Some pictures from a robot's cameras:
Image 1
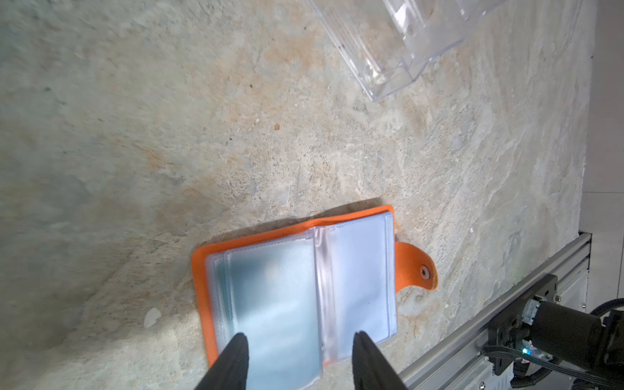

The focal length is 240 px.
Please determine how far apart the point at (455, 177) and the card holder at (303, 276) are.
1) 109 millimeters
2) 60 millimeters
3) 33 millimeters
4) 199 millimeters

4

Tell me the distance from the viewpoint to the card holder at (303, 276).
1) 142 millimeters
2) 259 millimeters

1

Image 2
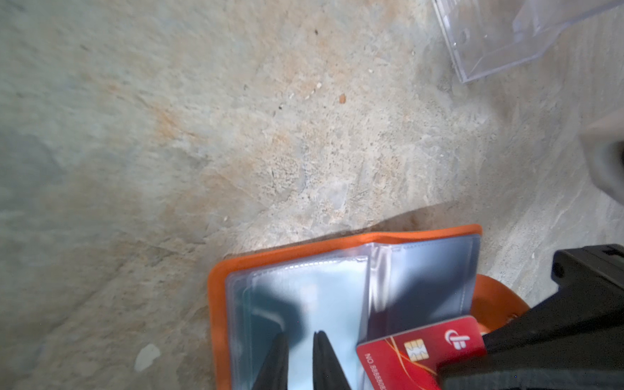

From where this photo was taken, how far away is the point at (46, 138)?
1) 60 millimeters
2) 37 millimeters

1

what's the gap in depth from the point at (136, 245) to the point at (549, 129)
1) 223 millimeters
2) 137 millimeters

2

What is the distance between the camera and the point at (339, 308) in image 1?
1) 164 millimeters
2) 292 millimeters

1

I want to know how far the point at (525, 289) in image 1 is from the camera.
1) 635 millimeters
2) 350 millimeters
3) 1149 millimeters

2

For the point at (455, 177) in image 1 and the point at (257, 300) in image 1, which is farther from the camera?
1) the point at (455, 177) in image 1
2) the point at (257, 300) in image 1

1

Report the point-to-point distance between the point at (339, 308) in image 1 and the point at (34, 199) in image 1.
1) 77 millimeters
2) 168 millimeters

2

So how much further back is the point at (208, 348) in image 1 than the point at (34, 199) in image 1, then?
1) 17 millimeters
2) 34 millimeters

2

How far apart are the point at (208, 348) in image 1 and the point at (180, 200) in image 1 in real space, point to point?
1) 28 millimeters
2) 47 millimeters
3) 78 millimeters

3

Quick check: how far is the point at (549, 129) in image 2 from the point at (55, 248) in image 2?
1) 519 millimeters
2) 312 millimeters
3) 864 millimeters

2

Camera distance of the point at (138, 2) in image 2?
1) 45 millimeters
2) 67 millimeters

2

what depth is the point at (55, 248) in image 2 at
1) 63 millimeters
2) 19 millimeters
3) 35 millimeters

1

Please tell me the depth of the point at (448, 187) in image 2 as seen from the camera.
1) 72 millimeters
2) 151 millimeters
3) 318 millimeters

2

